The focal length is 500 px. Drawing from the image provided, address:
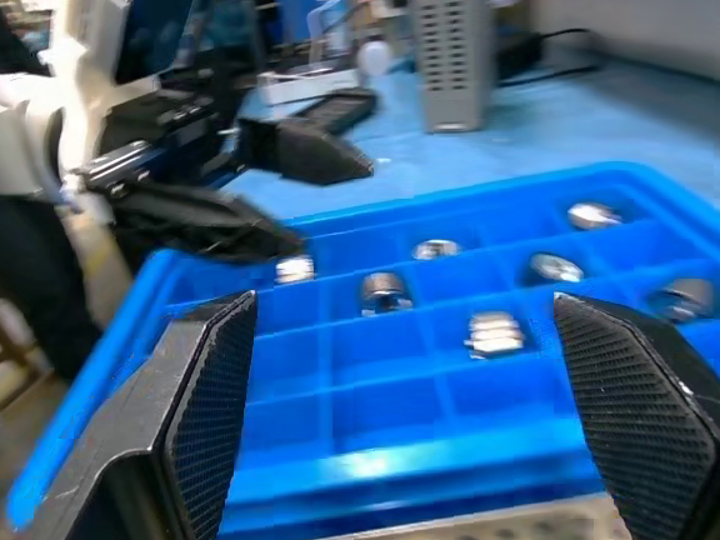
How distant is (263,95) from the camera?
91.9 cm

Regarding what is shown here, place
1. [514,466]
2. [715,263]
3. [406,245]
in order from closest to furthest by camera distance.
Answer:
[514,466], [715,263], [406,245]

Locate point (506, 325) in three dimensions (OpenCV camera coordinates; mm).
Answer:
(76, 29, 255)

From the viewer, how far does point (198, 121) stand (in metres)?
0.197

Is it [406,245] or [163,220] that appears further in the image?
[406,245]

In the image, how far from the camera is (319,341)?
267mm

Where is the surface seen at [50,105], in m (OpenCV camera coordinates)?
(-0.137, -0.073, 0.209)

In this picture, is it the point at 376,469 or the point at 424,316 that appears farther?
the point at 424,316

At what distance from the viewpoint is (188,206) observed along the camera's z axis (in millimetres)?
180

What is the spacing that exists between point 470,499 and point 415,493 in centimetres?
2.1

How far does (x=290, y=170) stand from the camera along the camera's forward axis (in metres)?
0.229

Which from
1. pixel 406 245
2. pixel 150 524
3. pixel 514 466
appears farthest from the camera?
pixel 406 245

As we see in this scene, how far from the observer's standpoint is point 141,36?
176mm

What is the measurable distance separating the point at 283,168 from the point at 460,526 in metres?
0.166

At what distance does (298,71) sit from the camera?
94.6cm

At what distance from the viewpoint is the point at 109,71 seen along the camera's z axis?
18.0 cm

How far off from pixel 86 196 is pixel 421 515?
176 mm

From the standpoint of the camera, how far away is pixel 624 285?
0.863 ft

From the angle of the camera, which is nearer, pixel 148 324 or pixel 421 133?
pixel 148 324

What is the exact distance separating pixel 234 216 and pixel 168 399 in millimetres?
118

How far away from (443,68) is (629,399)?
0.599 metres

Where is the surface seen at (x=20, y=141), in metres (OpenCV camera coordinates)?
(-0.154, -0.058, 0.214)
